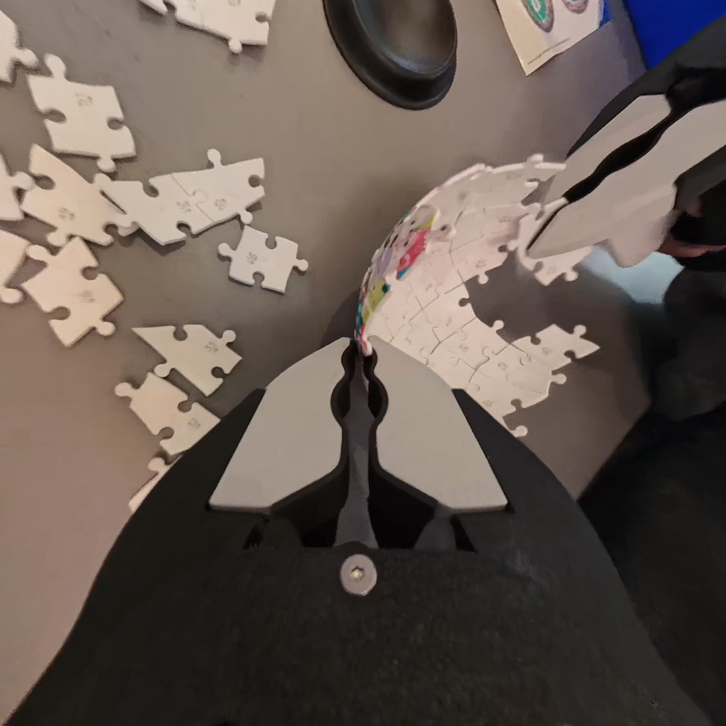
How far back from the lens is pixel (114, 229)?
12.9 centimetres
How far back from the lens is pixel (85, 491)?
12.6 centimetres
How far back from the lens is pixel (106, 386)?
12.8 centimetres
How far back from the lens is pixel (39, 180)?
11.9 centimetres
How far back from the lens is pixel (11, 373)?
11.6 centimetres
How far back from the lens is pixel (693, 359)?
25.6 centimetres
